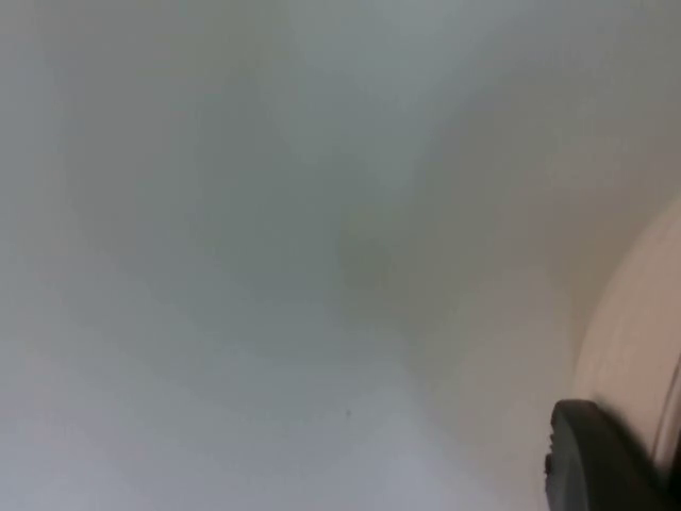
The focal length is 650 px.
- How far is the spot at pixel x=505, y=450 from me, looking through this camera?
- Roughly 17.1 centimeters from the viewpoint.
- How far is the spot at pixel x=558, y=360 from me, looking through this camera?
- Roughly 16.8 centimeters from the viewpoint.
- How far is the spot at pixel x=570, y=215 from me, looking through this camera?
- Roughly 16.4 centimeters from the viewpoint.
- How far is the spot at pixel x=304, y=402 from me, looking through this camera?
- Roughly 16.5 centimeters from the viewpoint.
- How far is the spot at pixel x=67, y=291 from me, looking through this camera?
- Roughly 15.6 centimeters from the viewpoint.
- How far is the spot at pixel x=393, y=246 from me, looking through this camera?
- Roughly 16.2 centimeters from the viewpoint.
